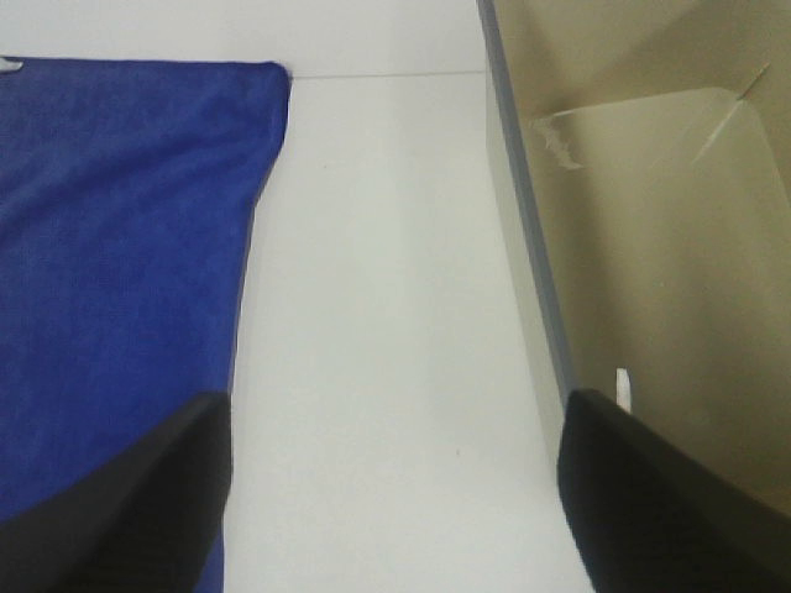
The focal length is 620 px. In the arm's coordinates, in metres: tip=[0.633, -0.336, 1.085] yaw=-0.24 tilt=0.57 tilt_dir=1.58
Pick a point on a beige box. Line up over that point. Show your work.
Beige box: pixel (642, 247)
Spot straight below the gripper: (457, 400)
Gap right in the picture ~ 0.144 m
Gap up in the picture ~ 0.118 m
Picture right, in the arm's axes = (cos(yaw), sin(yaw)) = (cos(-0.24), sin(-0.24)) = (0.971, -0.238)
Picture up, in the arm's axes = (-sin(yaw), cos(yaw)) = (0.238, 0.971)
Move = gap right * picture right + gap up * picture up = 0.144 * (0.971, -0.238) + 0.118 * (0.238, 0.971) = (0.168, 0.080) m
Target = tip + move = (0.633, -0.336) + (0.168, 0.080) = (0.801, -0.256) m
Distance to move = sqrt(0.168**2 + 0.080**2) = 0.186 m
Lined up before moving (within 0.02 m)? 0.186 >= 0.02, so no
